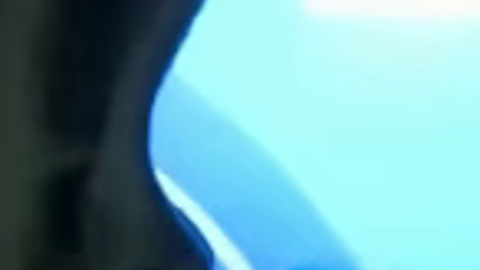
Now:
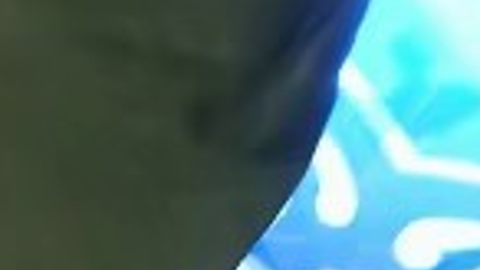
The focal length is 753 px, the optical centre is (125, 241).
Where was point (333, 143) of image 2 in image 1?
out of view
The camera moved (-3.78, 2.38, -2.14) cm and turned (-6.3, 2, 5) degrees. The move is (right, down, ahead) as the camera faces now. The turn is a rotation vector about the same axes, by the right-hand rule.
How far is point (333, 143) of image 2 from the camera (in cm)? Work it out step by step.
In image 1: out of view, so can't triangulate
Depth ≈ 19.6 cm
